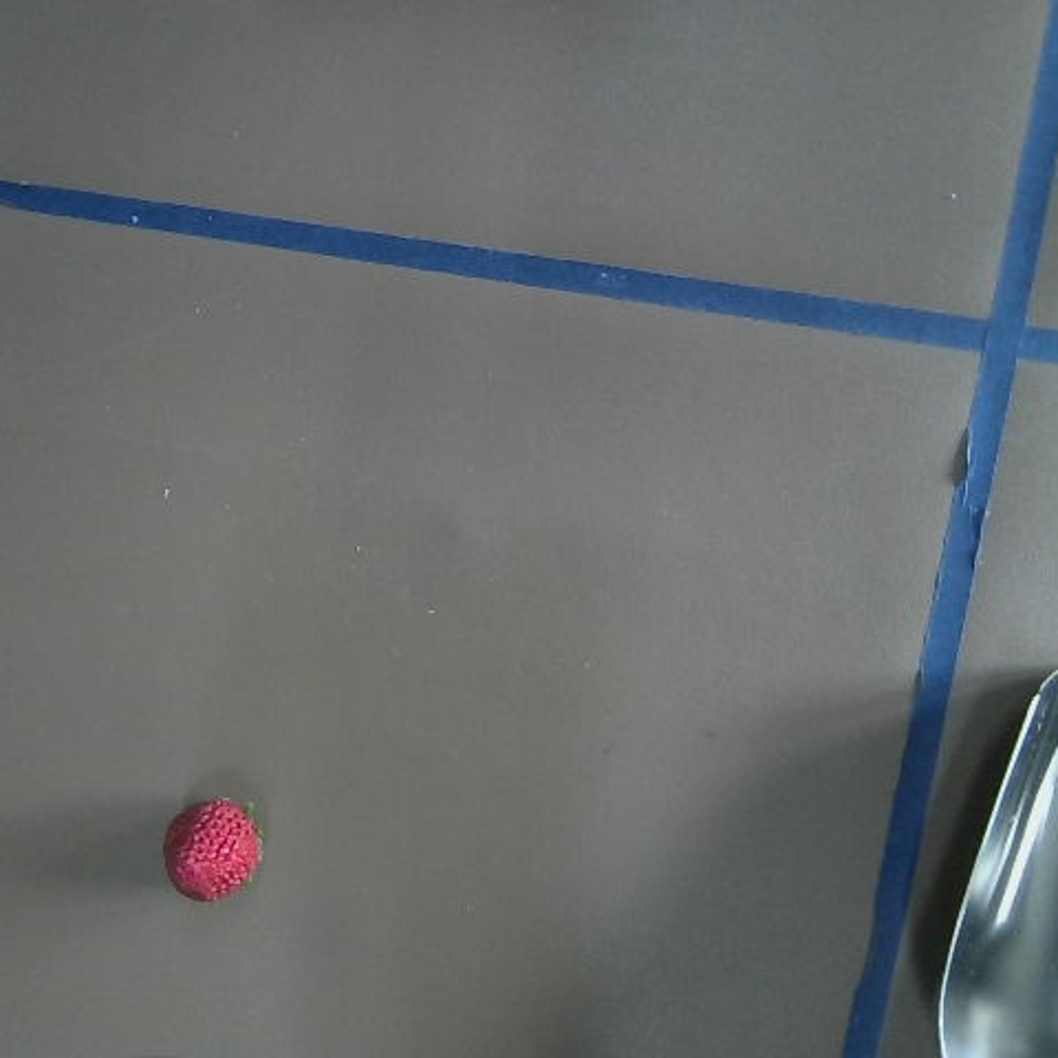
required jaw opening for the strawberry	3.0 centimeters
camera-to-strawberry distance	32.3 centimeters
